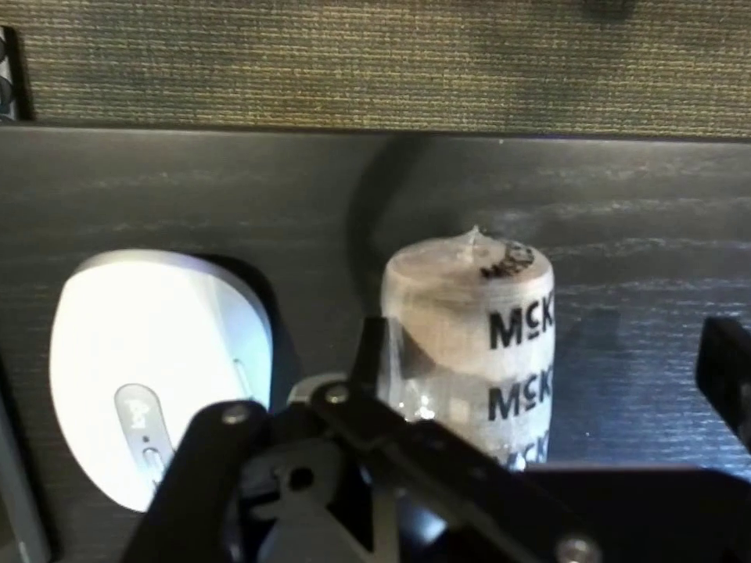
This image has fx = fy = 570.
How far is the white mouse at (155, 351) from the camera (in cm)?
16.9
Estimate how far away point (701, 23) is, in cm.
85.2
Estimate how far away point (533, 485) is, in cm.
8.2
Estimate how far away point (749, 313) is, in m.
0.202
